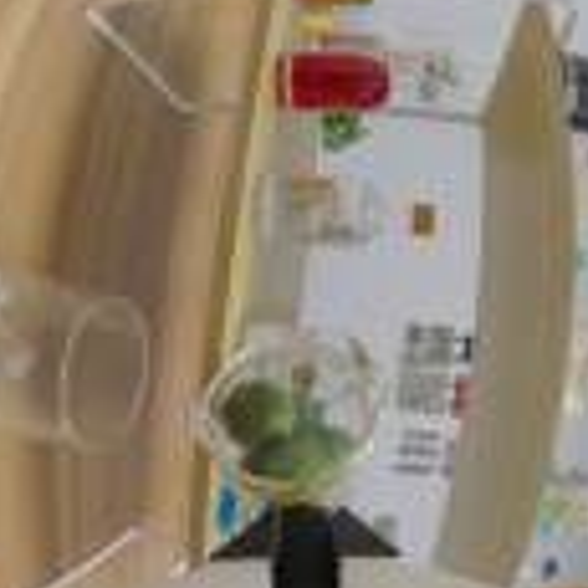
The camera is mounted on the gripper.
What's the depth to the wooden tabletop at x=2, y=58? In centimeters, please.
about 20.4cm
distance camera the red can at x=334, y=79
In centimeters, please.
about 24.1cm
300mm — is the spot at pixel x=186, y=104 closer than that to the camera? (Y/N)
N
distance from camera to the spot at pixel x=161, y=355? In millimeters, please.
about 478mm
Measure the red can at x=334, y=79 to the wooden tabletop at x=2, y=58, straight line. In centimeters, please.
about 21.0cm
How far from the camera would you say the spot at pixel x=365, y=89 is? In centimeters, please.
about 24.1cm
